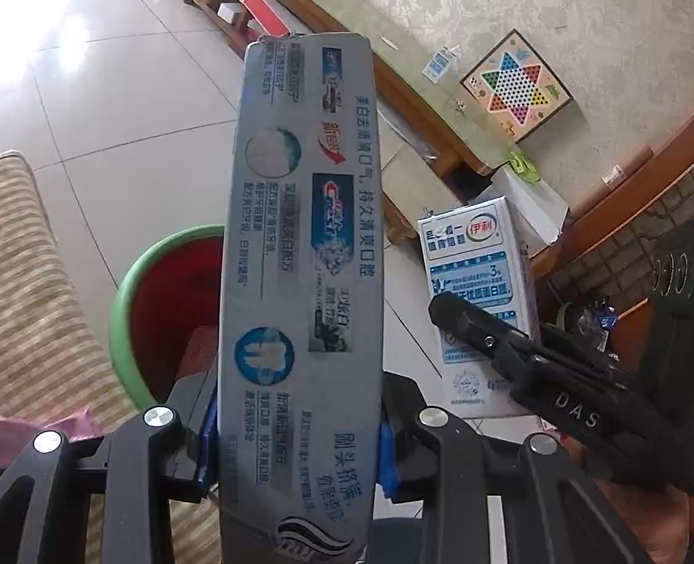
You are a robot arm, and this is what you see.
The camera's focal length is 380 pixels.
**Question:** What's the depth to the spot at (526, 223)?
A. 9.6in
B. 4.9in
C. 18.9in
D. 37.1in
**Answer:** D

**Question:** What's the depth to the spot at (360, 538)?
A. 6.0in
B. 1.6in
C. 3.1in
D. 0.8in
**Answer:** C

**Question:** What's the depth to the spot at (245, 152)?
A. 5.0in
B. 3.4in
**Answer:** B

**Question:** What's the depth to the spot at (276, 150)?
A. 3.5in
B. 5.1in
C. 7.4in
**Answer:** A

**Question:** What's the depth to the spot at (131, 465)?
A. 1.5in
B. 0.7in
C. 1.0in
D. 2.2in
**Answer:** D

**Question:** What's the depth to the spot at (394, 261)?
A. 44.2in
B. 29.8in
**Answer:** A

